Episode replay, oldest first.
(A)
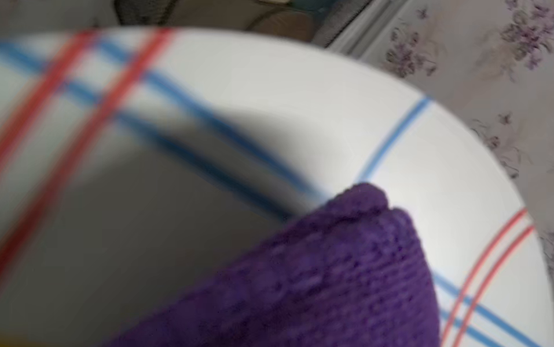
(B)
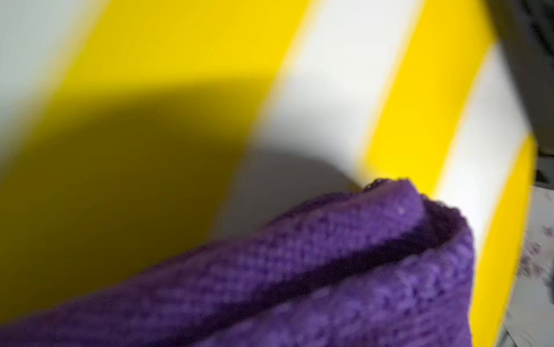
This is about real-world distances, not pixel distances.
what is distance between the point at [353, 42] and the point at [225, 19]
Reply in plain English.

distance from the point at [353, 42] to the point at [225, 19] is roughly 0.030 metres

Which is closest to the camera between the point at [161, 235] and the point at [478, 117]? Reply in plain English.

In this photo, of the point at [161, 235] and the point at [478, 117], the one closer to the camera is the point at [161, 235].

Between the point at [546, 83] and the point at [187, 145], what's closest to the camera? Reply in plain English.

The nearer to the camera, of the point at [546, 83] and the point at [187, 145], is the point at [187, 145].

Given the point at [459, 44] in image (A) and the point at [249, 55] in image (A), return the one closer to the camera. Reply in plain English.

Measured from the camera, the closer of the point at [459, 44] in image (A) and the point at [249, 55] in image (A) is the point at [249, 55] in image (A).

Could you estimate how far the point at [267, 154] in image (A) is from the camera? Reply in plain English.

Along the camera's viewing axis, the point at [267, 154] in image (A) is 0.078 metres out.

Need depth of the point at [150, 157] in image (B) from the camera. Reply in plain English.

The point at [150, 157] in image (B) sits 0.067 metres from the camera.

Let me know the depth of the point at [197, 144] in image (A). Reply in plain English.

The camera depth at the point at [197, 144] in image (A) is 0.073 metres.

